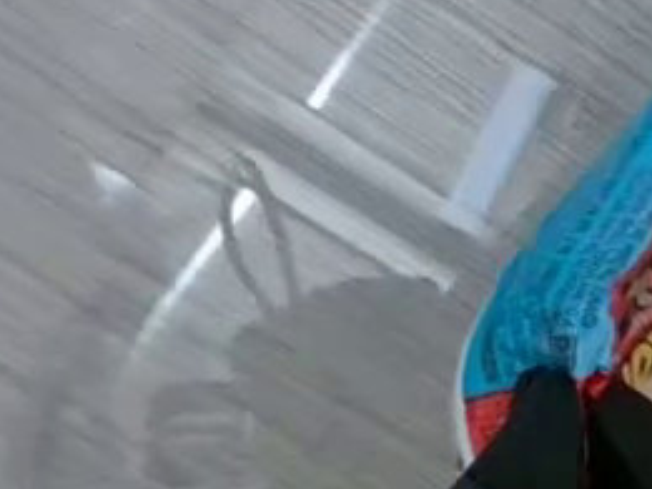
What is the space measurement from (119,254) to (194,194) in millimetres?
20

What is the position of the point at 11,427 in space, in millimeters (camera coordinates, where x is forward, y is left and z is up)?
(181, 62, -37)

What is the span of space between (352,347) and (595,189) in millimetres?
72

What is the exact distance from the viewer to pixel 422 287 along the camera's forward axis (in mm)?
179

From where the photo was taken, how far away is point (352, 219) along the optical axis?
18.1 cm

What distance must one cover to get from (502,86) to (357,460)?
0.293 feet

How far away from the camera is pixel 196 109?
0.186m

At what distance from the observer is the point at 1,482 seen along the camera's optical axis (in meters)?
0.180

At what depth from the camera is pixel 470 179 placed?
181 mm

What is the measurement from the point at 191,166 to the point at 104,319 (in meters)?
0.037

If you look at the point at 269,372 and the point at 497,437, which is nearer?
the point at 497,437

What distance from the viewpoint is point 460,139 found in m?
0.182

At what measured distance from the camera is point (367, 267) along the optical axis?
18.0cm

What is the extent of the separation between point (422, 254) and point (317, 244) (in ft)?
0.075

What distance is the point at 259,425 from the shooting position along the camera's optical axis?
17.7 cm

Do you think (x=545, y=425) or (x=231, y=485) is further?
(x=231, y=485)

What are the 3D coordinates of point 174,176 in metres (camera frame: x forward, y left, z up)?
(0.184, 0.031, 0.014)

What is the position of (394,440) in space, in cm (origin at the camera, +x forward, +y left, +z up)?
(17.5, -1.5, -4.2)

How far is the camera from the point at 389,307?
17.9 cm
